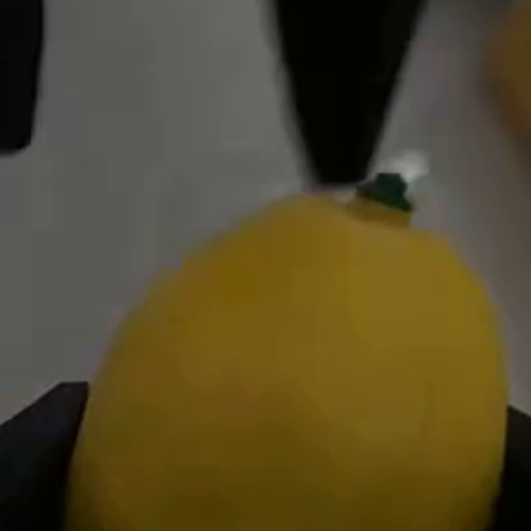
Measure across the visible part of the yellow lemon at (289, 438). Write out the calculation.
Real size: about 4.5 cm
Edge pixels: (79, 438), (503, 438)
Size in the image = 503 - 79 = 424 px
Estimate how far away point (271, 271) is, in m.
0.079
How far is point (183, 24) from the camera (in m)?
0.318
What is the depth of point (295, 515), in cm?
7.1
